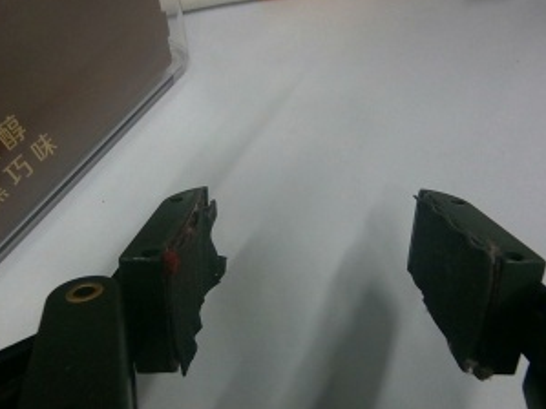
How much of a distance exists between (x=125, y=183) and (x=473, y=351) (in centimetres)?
11.0

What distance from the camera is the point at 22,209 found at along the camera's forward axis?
0.365 feet

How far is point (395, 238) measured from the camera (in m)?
0.126

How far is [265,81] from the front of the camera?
157 millimetres

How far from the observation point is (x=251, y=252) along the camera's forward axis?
0.121 meters

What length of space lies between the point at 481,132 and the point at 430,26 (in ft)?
0.200

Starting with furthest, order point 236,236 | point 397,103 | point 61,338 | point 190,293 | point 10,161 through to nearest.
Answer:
point 397,103 → point 236,236 → point 10,161 → point 190,293 → point 61,338

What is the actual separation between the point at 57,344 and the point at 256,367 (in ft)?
0.203

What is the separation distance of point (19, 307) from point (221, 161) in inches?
2.91

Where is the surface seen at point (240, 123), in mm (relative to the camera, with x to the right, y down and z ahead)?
(-12, -30, 146)

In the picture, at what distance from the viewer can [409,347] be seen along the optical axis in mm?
110

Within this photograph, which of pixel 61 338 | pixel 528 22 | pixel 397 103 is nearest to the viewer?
pixel 61 338

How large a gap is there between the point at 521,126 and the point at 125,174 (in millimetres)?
148

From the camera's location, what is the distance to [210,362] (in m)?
0.105

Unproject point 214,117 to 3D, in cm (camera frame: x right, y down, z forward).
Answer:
(-2.2, -3.2, 14.7)

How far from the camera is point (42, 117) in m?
0.105

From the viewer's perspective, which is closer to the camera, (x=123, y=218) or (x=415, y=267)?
(x=415, y=267)

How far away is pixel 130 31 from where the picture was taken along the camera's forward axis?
120 millimetres

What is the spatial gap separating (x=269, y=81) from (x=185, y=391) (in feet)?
0.374

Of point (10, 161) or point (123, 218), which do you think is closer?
point (10, 161)

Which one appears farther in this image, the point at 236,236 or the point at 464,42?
the point at 464,42

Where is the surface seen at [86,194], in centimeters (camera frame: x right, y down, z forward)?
(-6.0, -0.3, 12.8)

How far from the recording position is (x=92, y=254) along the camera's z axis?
0.118m
